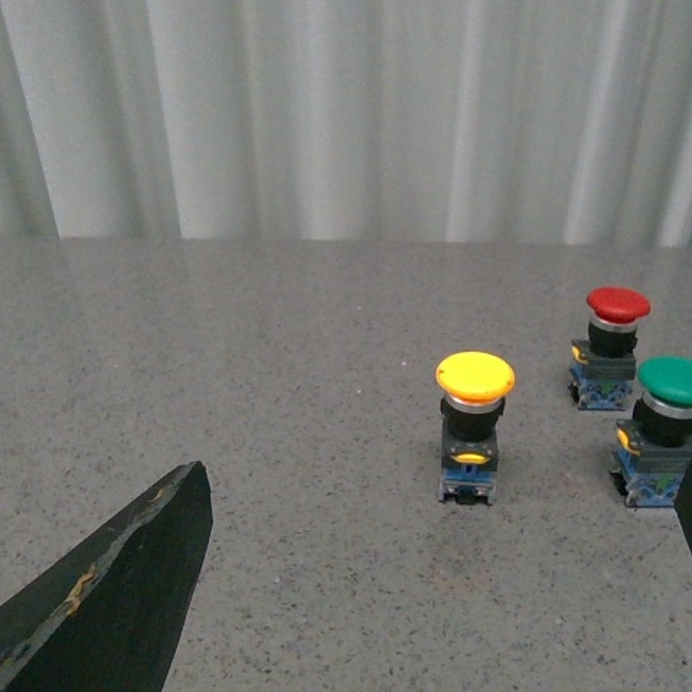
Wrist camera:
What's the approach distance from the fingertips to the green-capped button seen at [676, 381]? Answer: 15.3 centimetres
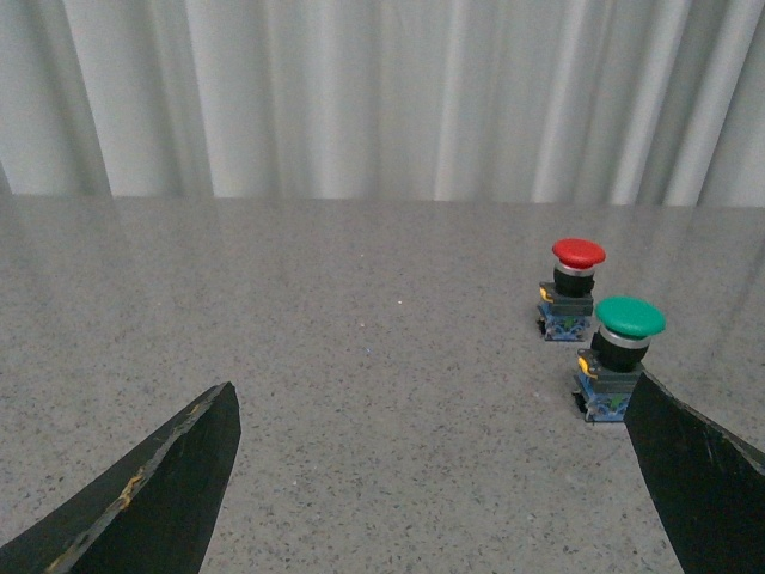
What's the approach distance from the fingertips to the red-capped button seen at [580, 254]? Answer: 23.9 centimetres
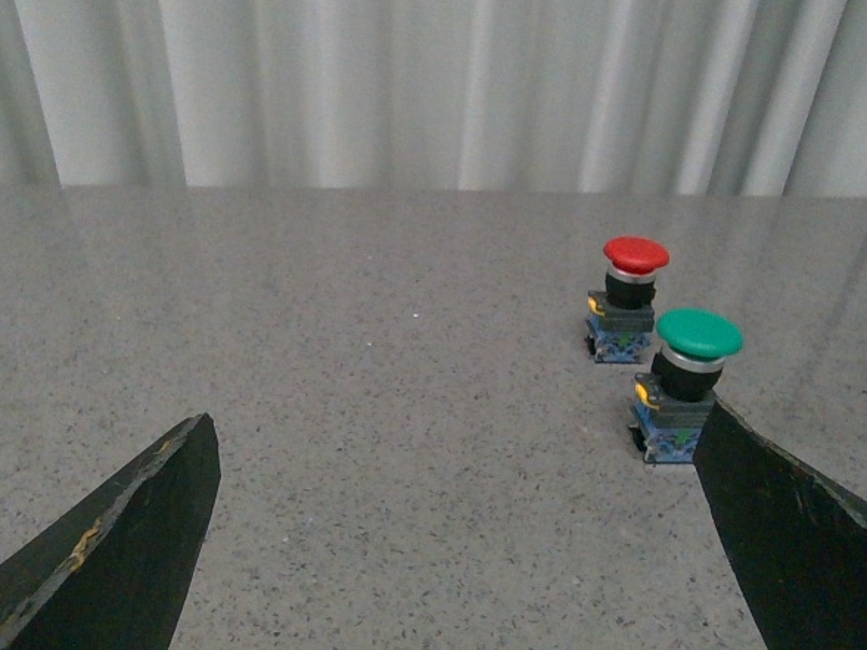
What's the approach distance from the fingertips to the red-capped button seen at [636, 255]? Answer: 24.0 centimetres
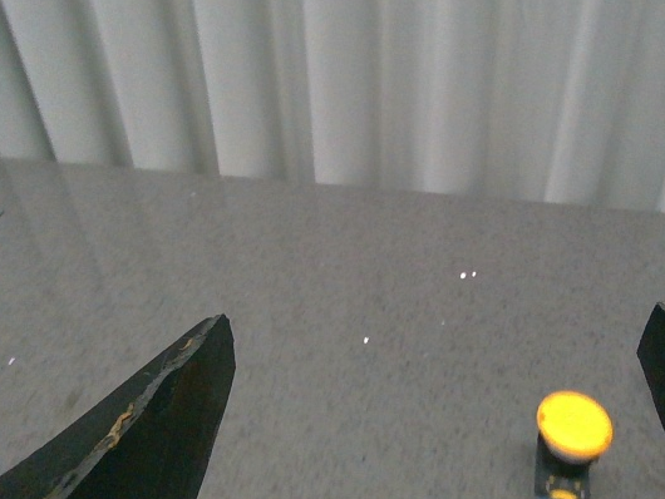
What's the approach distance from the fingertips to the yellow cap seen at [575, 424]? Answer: 9.7 centimetres
